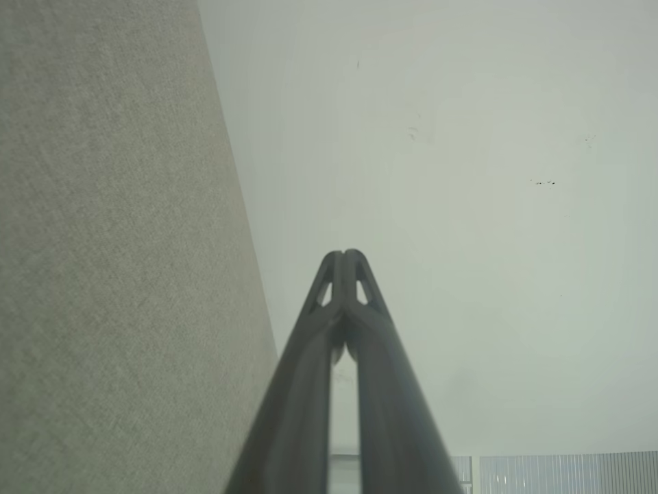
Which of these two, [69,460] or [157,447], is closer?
[69,460]

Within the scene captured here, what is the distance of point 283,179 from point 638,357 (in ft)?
3.172

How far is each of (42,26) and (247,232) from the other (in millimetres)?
285

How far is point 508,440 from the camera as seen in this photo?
100.6 centimetres

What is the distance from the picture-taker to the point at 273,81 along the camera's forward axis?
20.23 inches

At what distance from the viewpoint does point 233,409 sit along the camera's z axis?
36.1 cm

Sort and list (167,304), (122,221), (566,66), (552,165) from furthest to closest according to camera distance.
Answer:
(552,165), (566,66), (167,304), (122,221)

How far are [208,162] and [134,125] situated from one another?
0.336 ft

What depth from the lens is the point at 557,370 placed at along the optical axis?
0.839 m

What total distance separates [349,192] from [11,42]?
1.667 feet

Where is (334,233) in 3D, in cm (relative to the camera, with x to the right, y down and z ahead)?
(1.0, -2.7, 67.2)

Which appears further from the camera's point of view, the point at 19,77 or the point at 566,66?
the point at 566,66

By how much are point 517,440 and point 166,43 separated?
128.0cm

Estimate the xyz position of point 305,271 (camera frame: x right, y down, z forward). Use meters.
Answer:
(-0.051, 0.052, 0.732)

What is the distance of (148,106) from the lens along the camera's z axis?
0.739 feet

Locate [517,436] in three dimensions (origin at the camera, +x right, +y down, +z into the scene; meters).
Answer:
(0.581, 0.588, 0.993)

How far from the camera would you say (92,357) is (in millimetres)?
182

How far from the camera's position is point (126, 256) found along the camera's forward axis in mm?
206

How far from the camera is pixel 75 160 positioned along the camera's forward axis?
17.0cm

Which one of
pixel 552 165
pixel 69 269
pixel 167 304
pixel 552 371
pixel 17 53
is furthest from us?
pixel 552 371

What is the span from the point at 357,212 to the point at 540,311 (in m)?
0.527

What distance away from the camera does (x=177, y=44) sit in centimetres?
26.3
